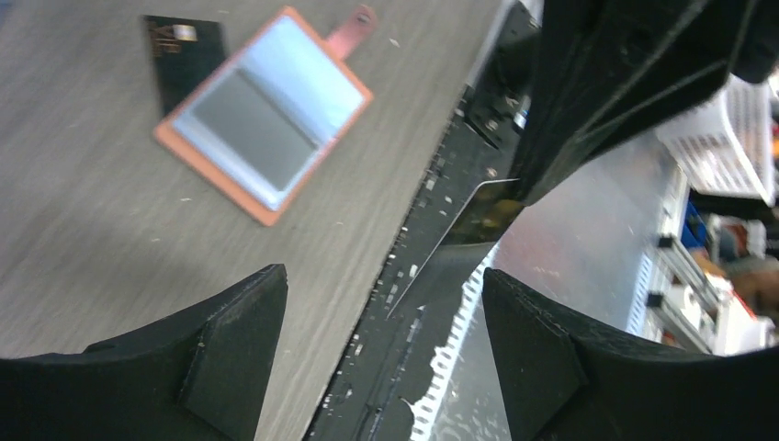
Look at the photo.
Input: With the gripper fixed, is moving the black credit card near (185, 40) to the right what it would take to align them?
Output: Yes
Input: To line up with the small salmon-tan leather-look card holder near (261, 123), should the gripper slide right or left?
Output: Left
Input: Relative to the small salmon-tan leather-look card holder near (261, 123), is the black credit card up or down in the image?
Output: Up
